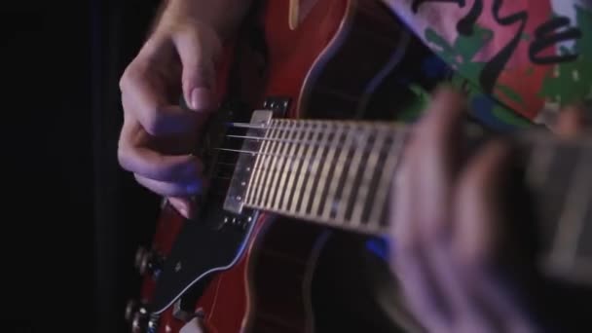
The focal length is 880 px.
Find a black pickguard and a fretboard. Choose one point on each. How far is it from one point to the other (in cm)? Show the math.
Black pickguard: pixel (201, 252), depth ≈ 65.5 cm
Fretboard: pixel (326, 171), depth ≈ 50.5 cm
Gap in the image plane ≈ 10.7 cm
Depth gap = 65.5 - 50.5 = 15.0 cm
Straight-line distance = √(gap in the image plane² + depth gap²) = √(10.7² + 15.0²) = 18.4 cm
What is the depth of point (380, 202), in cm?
46.2
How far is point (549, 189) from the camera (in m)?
0.412
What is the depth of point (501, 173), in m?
0.417
